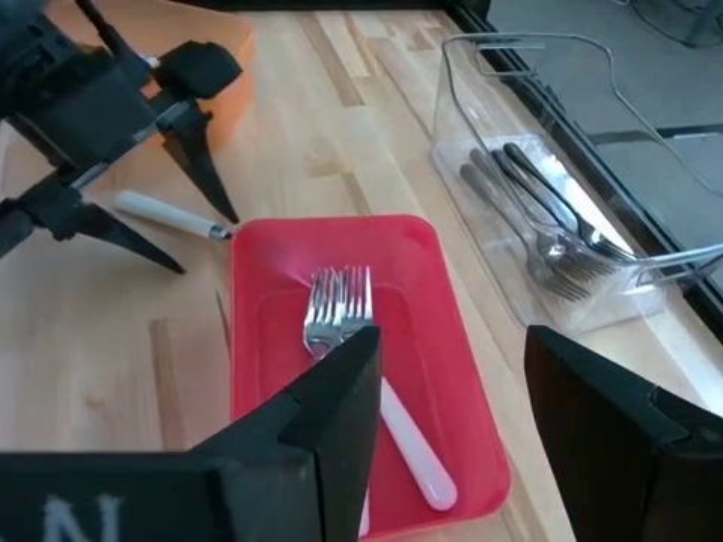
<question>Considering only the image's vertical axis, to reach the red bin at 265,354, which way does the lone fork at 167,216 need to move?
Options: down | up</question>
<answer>down</answer>
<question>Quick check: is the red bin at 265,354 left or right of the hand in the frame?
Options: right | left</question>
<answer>left</answer>
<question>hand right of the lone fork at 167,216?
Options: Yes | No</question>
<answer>Yes</answer>
